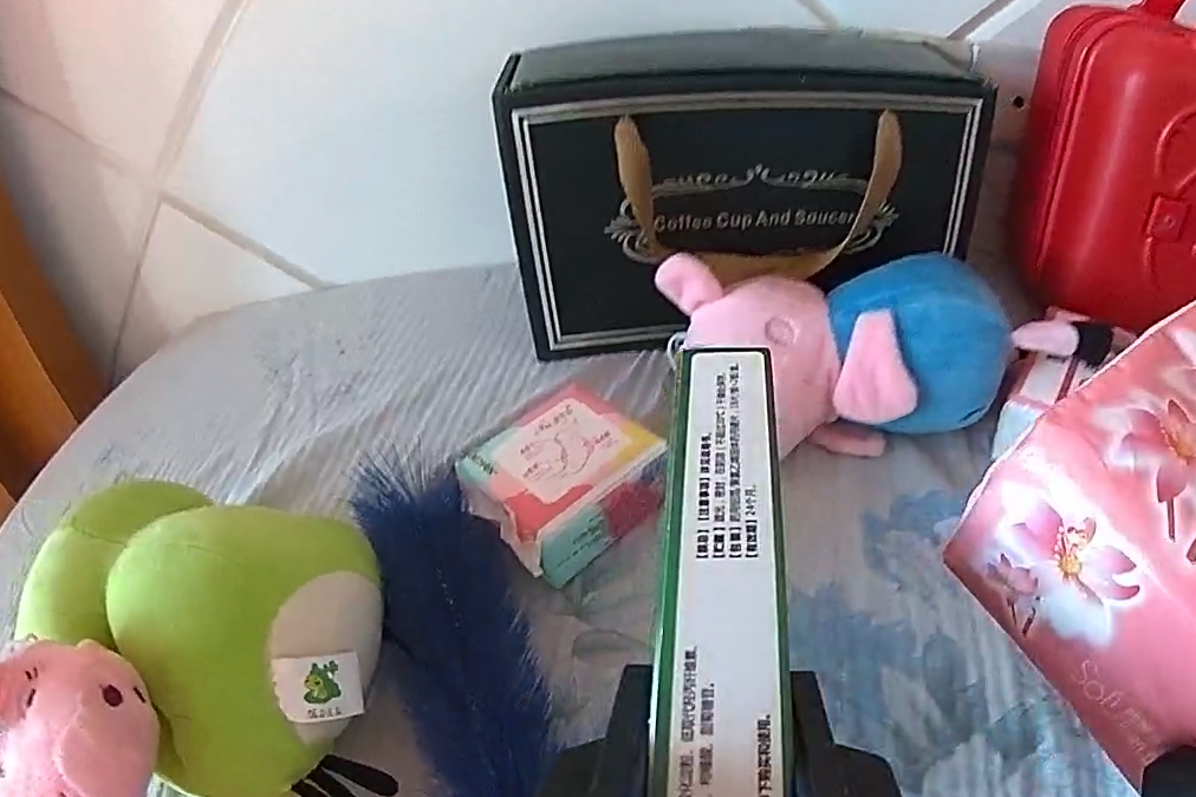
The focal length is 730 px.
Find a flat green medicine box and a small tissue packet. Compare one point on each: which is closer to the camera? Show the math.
Flat green medicine box: pixel (716, 712), depth: about 10.5 cm
Small tissue packet: pixel (566, 482), depth: about 32.5 cm
Comparison: 10.5 < 32.5
Closer to the camera: flat green medicine box
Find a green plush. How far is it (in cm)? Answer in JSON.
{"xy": [240, 639], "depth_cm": 21.5}
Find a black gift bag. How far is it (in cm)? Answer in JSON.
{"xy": [742, 178], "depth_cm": 36.8}
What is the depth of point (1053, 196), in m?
0.393
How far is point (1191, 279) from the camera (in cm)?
38.4
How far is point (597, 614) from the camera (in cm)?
32.6
